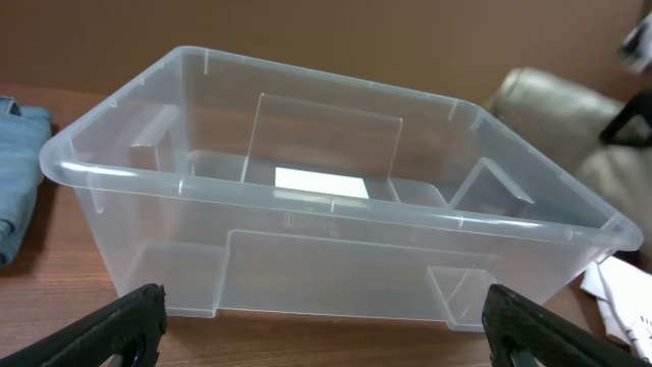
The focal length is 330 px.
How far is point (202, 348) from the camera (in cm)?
23.1
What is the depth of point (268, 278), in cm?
23.3
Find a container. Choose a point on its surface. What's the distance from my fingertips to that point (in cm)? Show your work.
Where the fingertips would meet: at (324, 301), depth ≈ 9.5 cm
Container: at (342, 232), depth ≈ 20.5 cm
Ahead = object depth − fingertip depth = 20.5 − 9.5 = 11.0 cm
Right of the fingertips ≈ 1.0 cm
Down from the fingertips ≈ -0.3 cm
Total distance = √(ahead² + right² + down²) = √(11.0² + 1.0² + (-0.3)²) = 11.0 cm
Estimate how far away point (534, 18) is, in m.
0.58
